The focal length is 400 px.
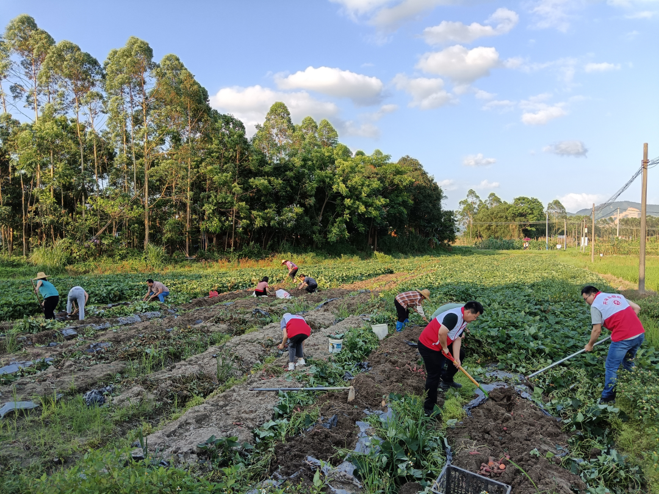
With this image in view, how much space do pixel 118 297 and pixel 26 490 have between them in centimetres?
1179

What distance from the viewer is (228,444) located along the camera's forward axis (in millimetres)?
4156

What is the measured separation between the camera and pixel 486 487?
3.55 metres

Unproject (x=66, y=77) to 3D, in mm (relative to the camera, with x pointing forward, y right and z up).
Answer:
(22969, -15000, 9647)

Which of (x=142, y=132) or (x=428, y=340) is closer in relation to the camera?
(x=428, y=340)

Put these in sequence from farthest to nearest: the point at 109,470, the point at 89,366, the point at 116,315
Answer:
the point at 116,315 > the point at 89,366 > the point at 109,470

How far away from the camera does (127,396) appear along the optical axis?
5.67m

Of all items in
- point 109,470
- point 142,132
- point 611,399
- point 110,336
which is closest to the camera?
point 109,470

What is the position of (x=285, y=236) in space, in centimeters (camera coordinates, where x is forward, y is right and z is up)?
(2992, -328, 75)

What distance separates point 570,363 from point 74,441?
6592 millimetres

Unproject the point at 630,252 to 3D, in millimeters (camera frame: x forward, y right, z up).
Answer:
(30469, 22711, -438)

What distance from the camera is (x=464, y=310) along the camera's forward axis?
511 cm

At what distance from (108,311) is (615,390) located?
11.7m

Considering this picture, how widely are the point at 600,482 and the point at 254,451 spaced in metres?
3.29

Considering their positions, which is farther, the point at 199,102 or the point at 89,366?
the point at 199,102

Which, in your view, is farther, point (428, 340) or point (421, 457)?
point (428, 340)

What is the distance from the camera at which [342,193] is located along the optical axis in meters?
30.0

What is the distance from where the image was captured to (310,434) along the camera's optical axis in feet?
14.5

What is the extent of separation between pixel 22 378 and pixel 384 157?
1348 inches

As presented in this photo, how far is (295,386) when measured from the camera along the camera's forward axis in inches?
232

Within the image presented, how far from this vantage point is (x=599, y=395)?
5.26 m

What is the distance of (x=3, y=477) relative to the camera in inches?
137

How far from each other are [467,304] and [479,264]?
21.1 meters
